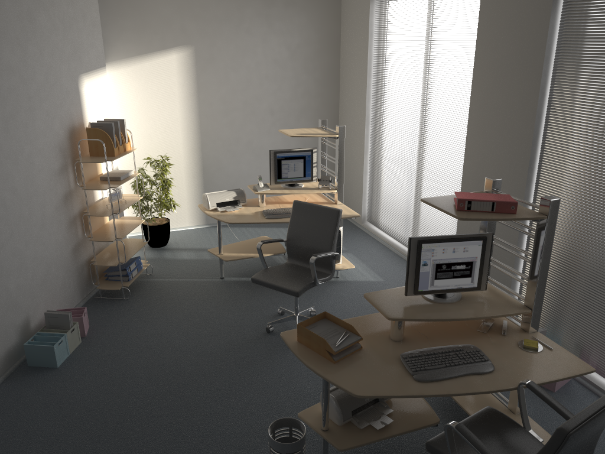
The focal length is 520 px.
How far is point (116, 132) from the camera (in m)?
4.96
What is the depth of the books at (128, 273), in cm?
535.3
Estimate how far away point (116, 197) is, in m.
5.05
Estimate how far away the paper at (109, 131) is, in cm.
486.9
